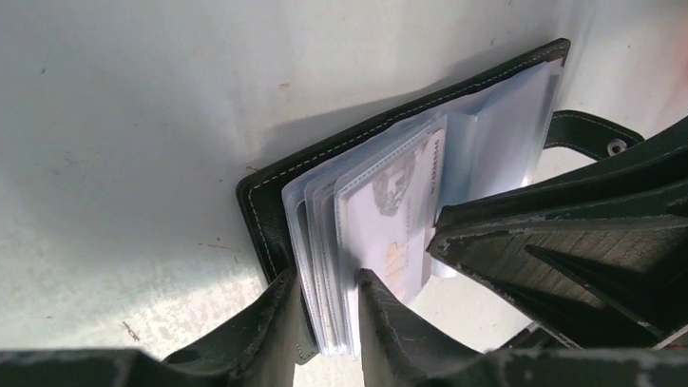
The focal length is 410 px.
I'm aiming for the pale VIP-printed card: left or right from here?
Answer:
Right
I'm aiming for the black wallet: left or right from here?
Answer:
Right
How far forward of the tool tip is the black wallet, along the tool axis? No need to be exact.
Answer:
Around 9 cm
